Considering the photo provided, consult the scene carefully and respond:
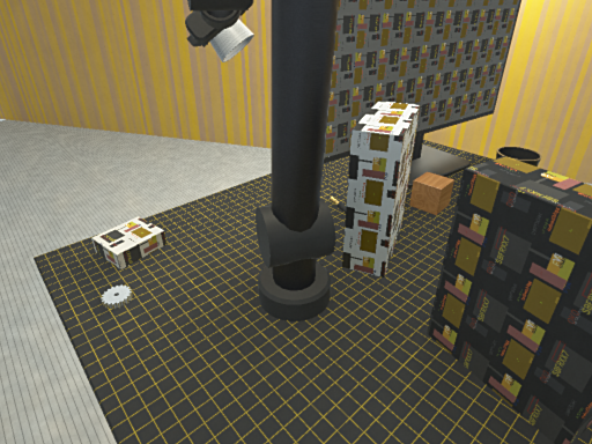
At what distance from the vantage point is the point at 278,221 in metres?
0.417

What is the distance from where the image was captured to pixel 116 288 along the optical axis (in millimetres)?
511

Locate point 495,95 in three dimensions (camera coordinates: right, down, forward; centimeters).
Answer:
(51.1, -32.5, 95.3)

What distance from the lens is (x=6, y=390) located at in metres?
1.277

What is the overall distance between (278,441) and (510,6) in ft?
3.199

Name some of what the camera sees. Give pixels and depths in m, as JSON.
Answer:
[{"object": "box", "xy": [128, 242], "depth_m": 0.569}, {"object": "block", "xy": [431, 192], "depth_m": 0.674}]

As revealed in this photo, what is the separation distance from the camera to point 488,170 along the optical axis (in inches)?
13.35

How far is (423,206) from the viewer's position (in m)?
0.697

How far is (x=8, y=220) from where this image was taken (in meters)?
2.191

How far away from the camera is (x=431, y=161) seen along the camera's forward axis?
877 mm

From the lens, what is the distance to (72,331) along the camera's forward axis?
46.0 centimetres

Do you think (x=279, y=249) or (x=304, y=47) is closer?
(x=304, y=47)

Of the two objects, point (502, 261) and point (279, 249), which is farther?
point (279, 249)

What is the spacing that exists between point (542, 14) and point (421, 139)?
2045 millimetres

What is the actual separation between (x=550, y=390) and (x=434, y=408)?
0.102 metres

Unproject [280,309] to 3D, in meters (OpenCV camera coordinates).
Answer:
(-0.019, 0.104, 0.461)

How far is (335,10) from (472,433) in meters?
0.389

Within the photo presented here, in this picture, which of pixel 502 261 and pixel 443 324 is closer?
pixel 502 261
